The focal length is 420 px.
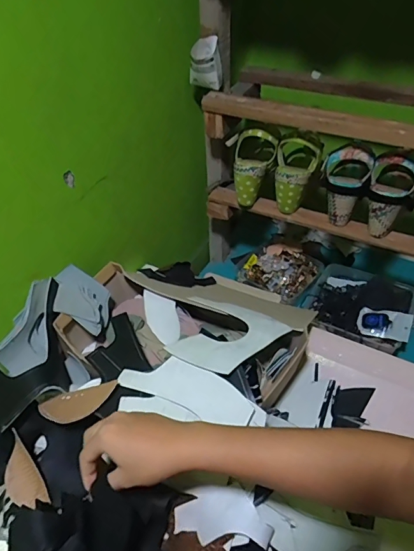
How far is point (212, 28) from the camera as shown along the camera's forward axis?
76.1 centimetres

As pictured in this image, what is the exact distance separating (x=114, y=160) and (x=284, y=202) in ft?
1.057

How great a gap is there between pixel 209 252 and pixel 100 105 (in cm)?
50.2

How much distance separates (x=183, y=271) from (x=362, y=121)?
407 millimetres

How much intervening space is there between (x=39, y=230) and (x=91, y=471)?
13.55 inches

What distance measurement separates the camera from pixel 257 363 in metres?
0.558

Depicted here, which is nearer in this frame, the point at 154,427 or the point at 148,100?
the point at 154,427

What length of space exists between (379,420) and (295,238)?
0.623 m

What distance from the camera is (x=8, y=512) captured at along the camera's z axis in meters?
0.519

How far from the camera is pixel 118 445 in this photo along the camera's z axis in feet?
1.288

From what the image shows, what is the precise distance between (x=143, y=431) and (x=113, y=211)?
44.6 cm

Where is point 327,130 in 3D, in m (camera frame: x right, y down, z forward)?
(0.199, -0.242, 0.703)

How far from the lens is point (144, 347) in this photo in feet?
2.145

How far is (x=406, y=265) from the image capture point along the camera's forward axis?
3.446 ft

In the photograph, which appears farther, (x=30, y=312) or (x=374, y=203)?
(x=374, y=203)

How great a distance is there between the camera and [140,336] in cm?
65.8

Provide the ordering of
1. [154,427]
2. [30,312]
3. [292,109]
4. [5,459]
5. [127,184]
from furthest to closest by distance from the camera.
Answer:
1. [127,184]
2. [292,109]
3. [30,312]
4. [5,459]
5. [154,427]

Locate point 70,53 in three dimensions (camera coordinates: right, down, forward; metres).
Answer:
(-0.190, -0.308, 0.588)

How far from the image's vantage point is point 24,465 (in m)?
0.523

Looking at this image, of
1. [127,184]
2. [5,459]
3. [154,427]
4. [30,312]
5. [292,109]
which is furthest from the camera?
[127,184]

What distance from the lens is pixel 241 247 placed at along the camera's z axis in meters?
1.164

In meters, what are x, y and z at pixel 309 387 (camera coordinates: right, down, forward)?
(0.162, 0.176, 0.665)
